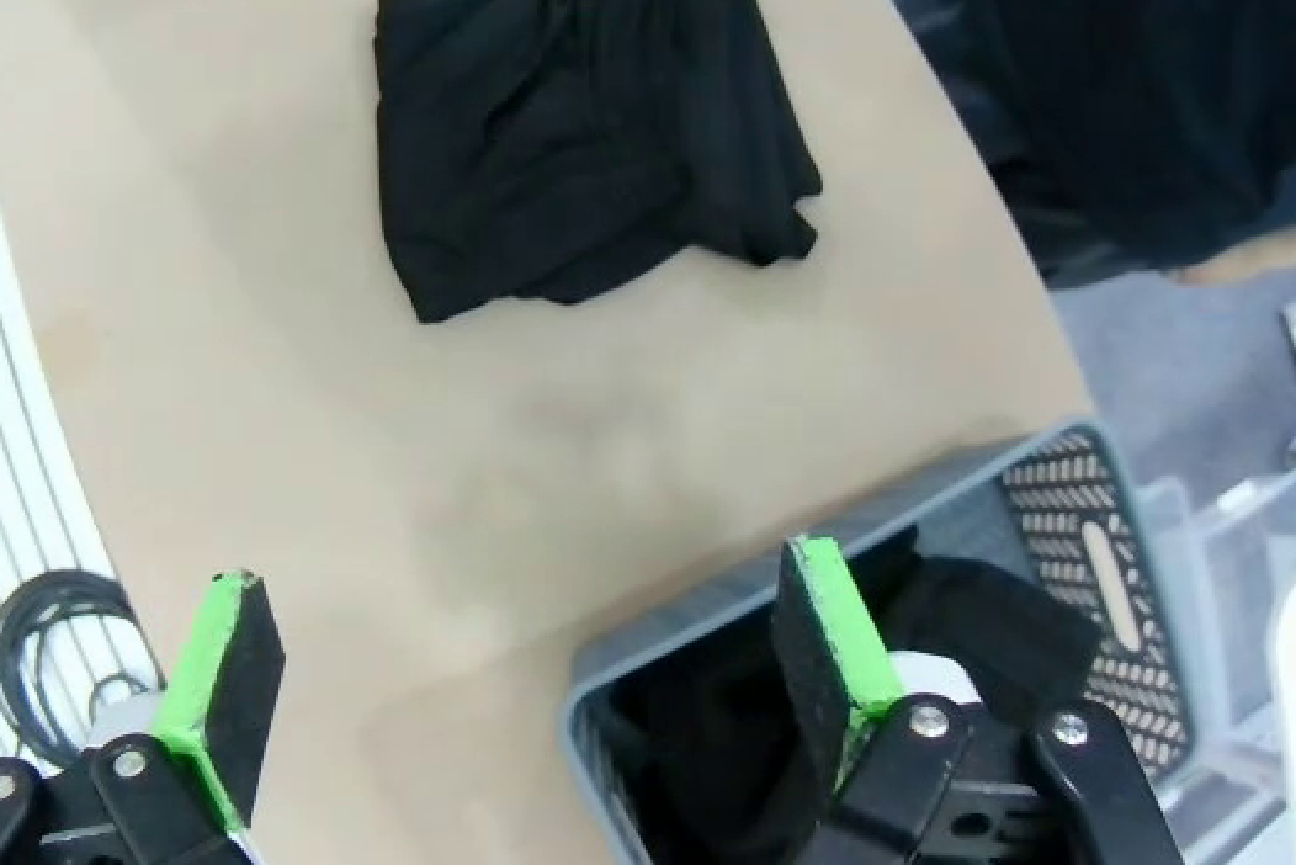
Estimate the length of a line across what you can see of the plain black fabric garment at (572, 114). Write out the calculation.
Real size ≈ 24.0 cm
Edge pixels: (380, 152), (777, 74)
Size in pixels = sqrt((777 - 380)^2 + (152 - 74)^2) = 405 px
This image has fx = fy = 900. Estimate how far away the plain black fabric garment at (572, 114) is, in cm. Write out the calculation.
Distance from the camera = focal length * real size / size in pixels = 900 * 24.0 / 405 = 53.3 cm
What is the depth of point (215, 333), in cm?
50.0
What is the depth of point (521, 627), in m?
0.49
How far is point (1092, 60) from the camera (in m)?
0.53
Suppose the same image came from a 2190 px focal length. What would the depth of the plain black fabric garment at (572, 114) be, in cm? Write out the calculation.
Distance from the camera = focal length * real size / size in pixels = 2190 * 24.0 / 405 = 129.8 cm
